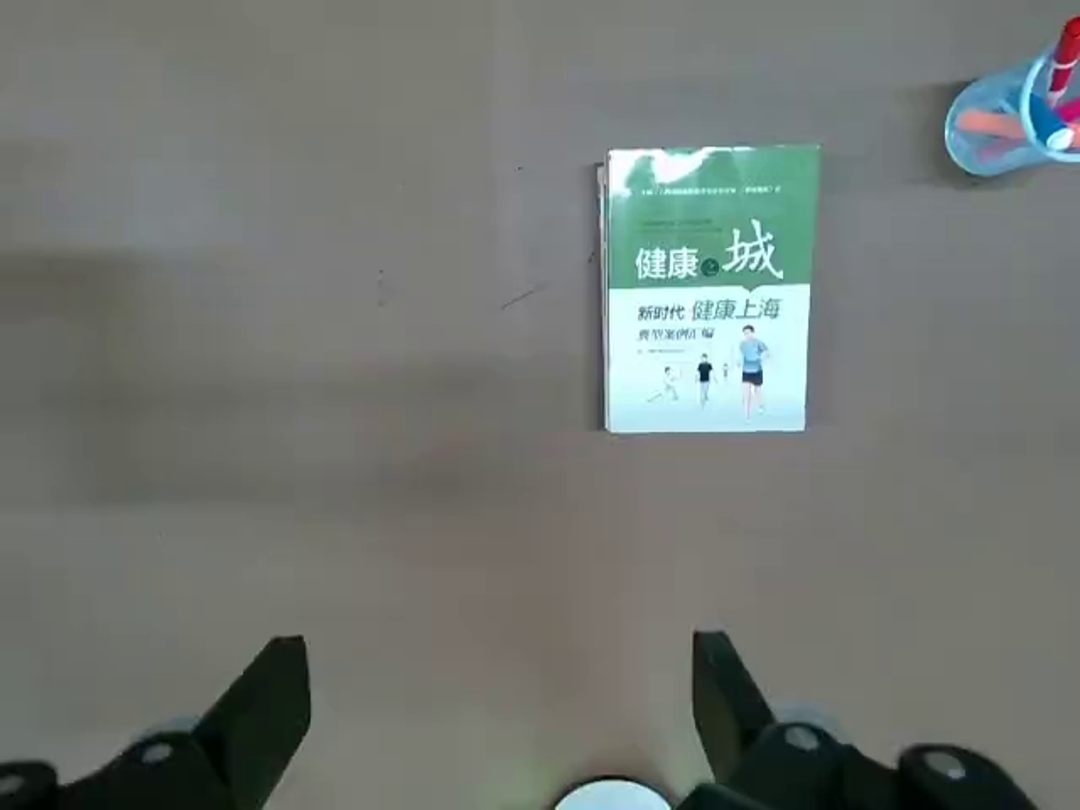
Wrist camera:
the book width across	17.6 cm
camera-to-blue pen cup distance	50.5 cm
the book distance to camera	54.7 cm
